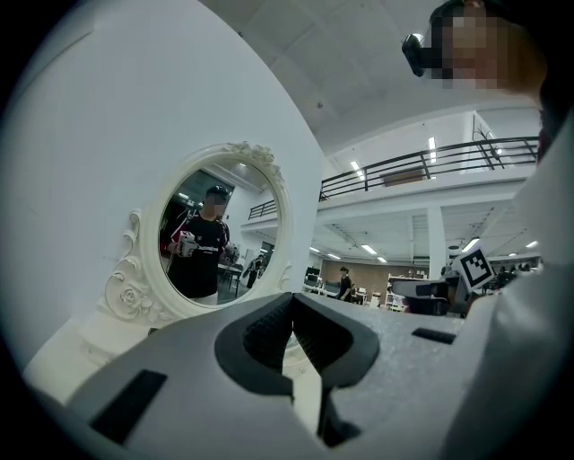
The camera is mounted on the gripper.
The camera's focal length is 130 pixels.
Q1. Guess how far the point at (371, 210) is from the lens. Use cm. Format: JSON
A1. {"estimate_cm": 226.4}

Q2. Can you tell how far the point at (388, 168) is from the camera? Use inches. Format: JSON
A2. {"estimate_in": 94.6}

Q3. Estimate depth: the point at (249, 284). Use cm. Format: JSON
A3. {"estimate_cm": 52.7}

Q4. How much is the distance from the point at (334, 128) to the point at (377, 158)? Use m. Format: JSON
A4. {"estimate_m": 1.790}

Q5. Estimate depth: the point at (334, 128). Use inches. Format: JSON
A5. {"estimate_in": 138.7}

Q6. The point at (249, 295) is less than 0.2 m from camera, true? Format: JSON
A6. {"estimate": false}

